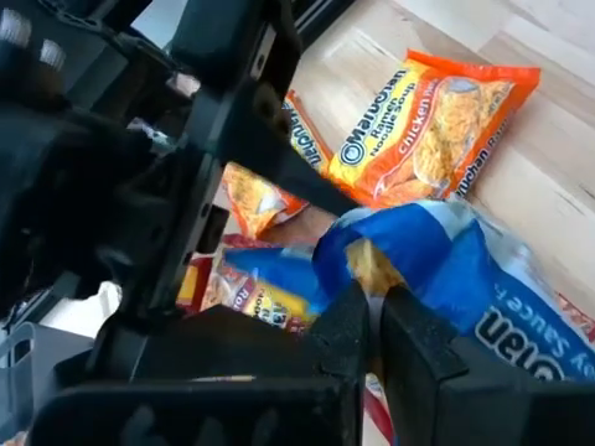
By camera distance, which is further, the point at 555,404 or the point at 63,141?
the point at 63,141

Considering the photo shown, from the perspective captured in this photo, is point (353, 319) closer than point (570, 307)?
Yes

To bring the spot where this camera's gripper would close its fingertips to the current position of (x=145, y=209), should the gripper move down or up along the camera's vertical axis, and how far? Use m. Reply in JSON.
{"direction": "up", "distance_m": 0.024}

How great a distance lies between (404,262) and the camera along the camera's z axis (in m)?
0.10

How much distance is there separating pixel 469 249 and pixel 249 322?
9.5 centimetres

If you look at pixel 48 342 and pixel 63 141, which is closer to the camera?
pixel 63 141

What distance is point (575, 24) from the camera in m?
0.29

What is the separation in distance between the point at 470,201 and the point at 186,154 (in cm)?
22.0

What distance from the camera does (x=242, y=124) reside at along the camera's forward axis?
0.13m

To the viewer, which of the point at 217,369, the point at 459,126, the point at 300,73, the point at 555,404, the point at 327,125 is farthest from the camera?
the point at 300,73

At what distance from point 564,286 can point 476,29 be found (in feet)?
0.77

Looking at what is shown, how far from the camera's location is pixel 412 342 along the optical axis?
69 millimetres

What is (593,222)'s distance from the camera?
23.7 centimetres

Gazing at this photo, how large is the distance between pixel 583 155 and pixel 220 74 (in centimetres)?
24.9

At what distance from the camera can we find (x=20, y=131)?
10.1 cm

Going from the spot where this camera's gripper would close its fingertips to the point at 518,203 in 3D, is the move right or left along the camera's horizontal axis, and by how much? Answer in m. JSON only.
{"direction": "right", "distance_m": 0.135}

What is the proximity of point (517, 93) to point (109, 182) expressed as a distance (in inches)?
10.60

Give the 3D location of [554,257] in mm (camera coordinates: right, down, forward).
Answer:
(166, 22, 243)

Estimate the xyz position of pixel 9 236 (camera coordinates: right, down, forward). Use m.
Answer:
(-0.069, 0.003, 0.103)

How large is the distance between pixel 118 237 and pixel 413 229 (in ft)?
0.32

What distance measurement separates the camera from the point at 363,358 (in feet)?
0.23

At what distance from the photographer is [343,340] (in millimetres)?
70

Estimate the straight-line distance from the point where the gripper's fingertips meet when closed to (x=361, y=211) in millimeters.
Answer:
29

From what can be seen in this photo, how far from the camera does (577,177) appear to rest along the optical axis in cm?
25.1

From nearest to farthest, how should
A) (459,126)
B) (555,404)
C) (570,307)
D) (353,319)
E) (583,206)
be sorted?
(555,404) → (353,319) → (570,307) → (583,206) → (459,126)

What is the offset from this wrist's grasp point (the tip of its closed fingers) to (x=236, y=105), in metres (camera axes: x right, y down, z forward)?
(-0.040, -0.058, 0.024)

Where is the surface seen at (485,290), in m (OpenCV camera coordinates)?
(0.051, 0.018, 0.104)
